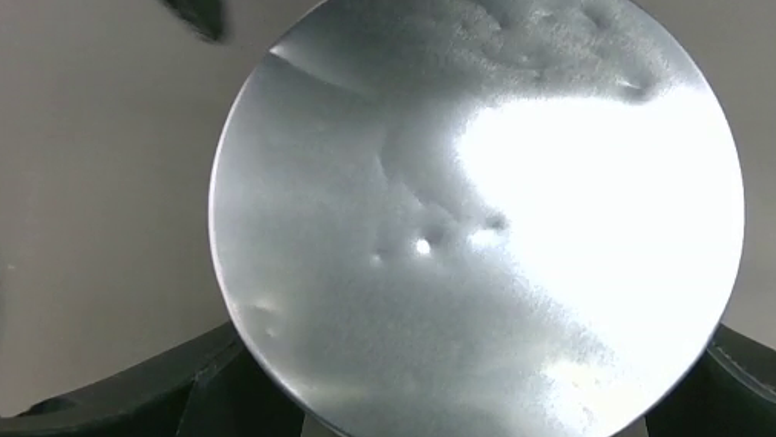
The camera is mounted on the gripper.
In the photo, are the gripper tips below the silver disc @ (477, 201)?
Yes.
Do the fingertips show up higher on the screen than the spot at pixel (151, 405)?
Yes.
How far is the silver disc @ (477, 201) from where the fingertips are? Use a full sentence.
The silver disc @ (477, 201) lies roughly 2.5 inches from the fingertips.
